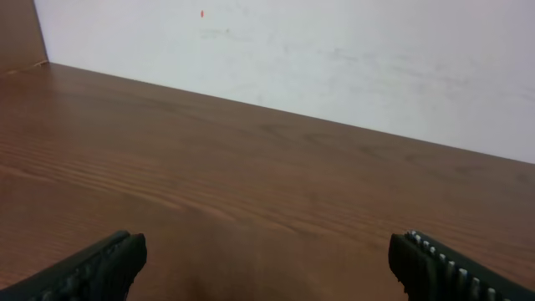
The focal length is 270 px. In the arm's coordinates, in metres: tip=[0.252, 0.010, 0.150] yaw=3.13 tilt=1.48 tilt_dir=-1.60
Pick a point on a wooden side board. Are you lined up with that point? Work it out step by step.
Wooden side board: pixel (268, 195)
Where the gripper would land if lowered straight down: below the picture
Gap right in the picture ≈ 0.033 m
Gap up in the picture ≈ 0.233 m
Picture right, in the arm's axes = (cos(yaw), sin(yaw)) = (cos(3.13), sin(3.13)) = (-1.000, 0.012)
Picture up, in the arm's axes = (-sin(yaw), cos(yaw)) = (-0.012, -1.000)
Move = gap right · picture right + gap up · picture up = 0.033 · (-1.000, 0.012) + 0.233 · (-0.012, -1.000) = (-0.036, -0.233) m
Goal = tip + move = (0.252, 0.010) + (-0.036, -0.233) = (0.216, -0.223) m
Distance to move = √((-0.036)² + (-0.233)²) = 0.236 m
Lined up (within 0.02 m)? 0.236 ≥ 0.02, so no
